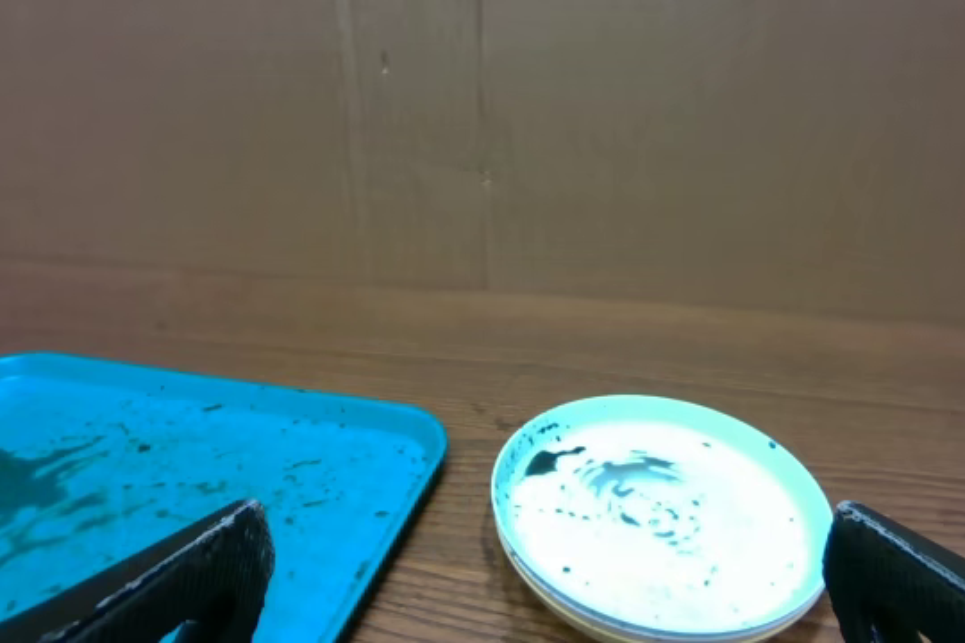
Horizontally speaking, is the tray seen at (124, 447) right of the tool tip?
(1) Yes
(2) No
2
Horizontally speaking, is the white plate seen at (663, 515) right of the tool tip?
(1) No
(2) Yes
2
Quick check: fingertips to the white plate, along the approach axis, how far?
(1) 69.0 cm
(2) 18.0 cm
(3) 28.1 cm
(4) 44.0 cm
2
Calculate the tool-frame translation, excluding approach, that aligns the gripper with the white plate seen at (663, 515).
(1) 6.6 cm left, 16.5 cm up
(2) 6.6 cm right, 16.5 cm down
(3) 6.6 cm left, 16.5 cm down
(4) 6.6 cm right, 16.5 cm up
2
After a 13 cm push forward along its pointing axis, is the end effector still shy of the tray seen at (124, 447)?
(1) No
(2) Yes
2
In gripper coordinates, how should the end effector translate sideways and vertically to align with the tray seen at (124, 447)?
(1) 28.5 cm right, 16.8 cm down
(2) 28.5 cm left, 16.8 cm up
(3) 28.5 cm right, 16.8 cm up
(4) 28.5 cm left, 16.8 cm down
4
